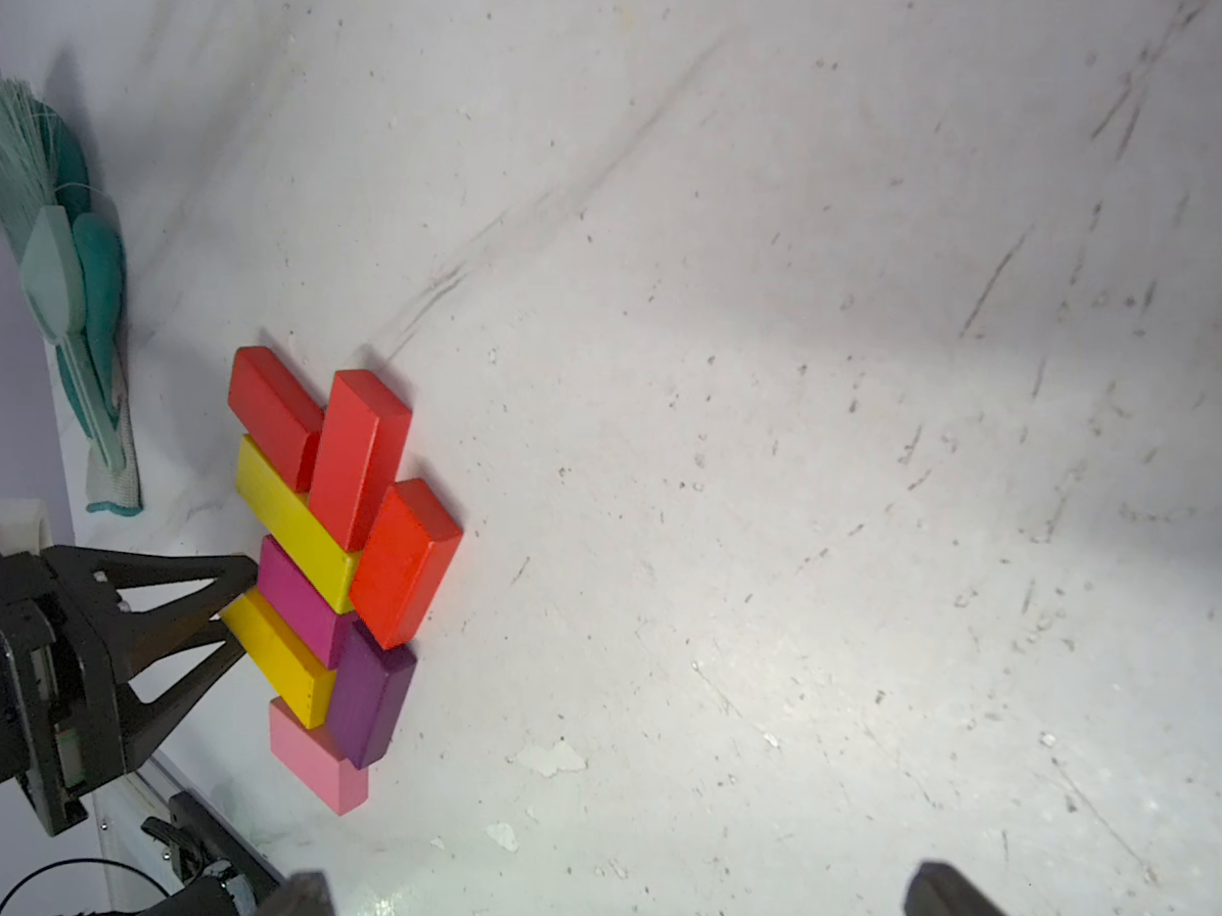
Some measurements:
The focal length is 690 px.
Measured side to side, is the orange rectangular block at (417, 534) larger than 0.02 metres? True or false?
True.
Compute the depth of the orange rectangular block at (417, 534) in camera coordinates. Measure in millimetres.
Approximately 242 millimetres.
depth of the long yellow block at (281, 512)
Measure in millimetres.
Approximately 297 millimetres.
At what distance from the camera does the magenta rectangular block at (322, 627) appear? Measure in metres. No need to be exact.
Approximately 0.29 metres.
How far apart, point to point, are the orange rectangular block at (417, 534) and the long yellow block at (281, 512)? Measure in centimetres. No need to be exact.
Approximately 9 centimetres.
